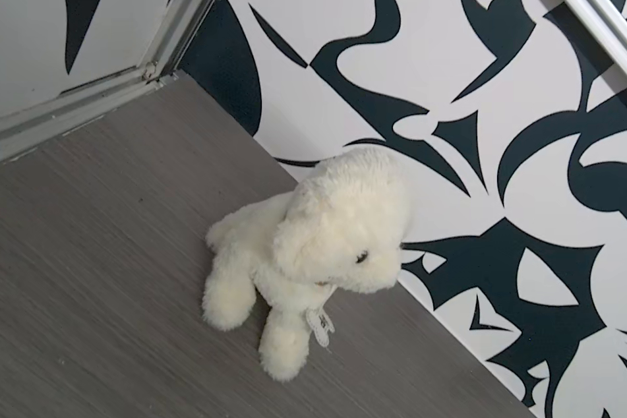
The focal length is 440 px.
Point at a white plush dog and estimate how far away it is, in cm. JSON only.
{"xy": [314, 251], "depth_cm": 32.4}
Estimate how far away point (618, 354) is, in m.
0.687
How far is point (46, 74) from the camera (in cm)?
45.0
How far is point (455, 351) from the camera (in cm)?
67.9
